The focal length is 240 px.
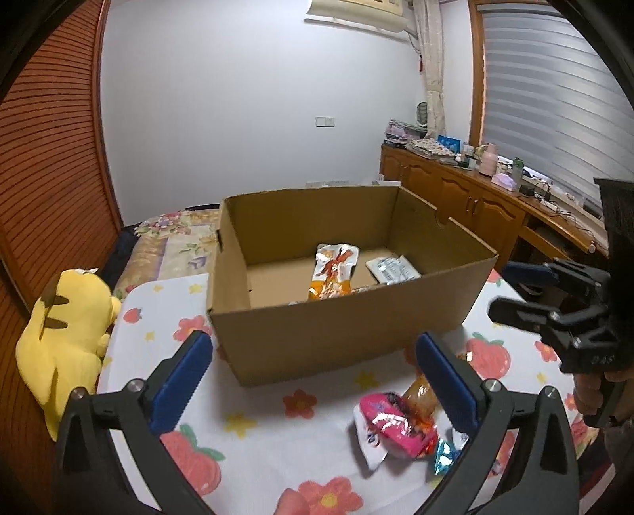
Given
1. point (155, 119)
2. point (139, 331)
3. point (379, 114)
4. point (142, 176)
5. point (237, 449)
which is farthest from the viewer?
point (379, 114)

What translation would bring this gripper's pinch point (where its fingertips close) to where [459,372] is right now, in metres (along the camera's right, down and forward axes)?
(0.053, 0.006, -0.059)

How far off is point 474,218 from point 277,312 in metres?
1.581

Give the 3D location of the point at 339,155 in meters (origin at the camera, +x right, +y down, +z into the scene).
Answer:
(0.225, -0.990, 2.080)

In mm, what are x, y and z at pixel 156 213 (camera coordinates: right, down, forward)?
(-1420, -443, 1815)

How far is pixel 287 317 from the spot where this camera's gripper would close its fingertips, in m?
0.047

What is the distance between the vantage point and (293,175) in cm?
206.4

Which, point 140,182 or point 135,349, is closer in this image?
point 135,349

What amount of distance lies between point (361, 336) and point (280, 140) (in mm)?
1986

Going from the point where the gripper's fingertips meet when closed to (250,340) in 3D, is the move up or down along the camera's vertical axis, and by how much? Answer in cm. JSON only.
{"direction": "down", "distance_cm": 2.6}

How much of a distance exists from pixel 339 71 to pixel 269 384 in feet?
7.366

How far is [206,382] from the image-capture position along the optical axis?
22.7cm

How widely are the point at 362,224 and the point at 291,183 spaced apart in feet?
5.987

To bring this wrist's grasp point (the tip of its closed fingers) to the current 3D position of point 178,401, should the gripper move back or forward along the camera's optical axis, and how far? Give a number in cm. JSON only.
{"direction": "back", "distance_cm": 6.1}

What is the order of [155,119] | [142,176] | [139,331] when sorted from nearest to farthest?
[139,331]
[155,119]
[142,176]

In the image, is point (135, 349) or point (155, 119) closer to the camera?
point (135, 349)

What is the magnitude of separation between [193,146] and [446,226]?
77.67 inches

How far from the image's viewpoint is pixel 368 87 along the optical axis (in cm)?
174.6

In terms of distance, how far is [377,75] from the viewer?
1.688 metres

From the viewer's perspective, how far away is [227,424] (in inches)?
7.45

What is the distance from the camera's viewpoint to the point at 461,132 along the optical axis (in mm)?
1569

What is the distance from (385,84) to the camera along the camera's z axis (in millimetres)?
1754

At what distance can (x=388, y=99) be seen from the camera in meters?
1.855

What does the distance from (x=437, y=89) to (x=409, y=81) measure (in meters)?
0.408

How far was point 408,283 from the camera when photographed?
0.621ft

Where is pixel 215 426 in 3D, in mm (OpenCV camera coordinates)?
(-99, 161, 185)

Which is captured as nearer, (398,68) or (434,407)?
(434,407)
